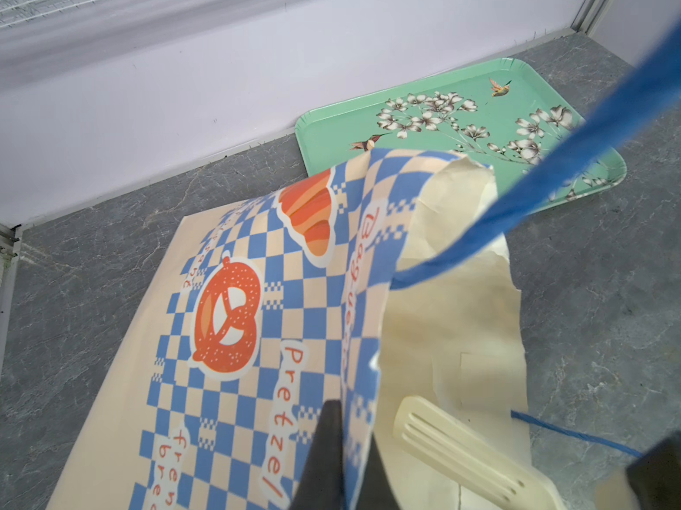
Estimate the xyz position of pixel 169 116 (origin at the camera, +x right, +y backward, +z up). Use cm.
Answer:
(-27.0, -45.5, 20.5)

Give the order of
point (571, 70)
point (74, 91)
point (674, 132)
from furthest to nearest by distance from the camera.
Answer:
point (571, 70)
point (674, 132)
point (74, 91)

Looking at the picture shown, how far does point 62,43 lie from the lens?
0.349 m

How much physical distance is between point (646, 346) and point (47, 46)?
0.779 m

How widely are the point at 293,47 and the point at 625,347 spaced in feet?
1.898

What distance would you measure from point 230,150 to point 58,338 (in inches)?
14.08

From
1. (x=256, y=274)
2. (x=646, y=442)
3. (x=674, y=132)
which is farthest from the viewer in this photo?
(x=674, y=132)

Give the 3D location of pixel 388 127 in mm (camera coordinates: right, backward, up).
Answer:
(84, -507, 208)

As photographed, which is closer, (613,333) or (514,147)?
(613,333)

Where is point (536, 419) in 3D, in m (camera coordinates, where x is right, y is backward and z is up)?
(0.206, -0.312, -0.162)

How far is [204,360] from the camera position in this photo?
0.662ft

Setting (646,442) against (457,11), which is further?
(457,11)

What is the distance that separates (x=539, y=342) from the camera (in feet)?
1.143

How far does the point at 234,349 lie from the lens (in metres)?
0.190

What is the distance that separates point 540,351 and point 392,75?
0.493 metres

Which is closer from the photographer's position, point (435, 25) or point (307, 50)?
point (307, 50)

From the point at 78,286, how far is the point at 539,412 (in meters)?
0.612

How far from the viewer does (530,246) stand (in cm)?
40.3

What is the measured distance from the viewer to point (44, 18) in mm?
329

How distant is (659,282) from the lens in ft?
1.218

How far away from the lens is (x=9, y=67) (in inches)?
13.63

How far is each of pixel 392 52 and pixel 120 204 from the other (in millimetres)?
530

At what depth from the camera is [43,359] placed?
1.238 ft
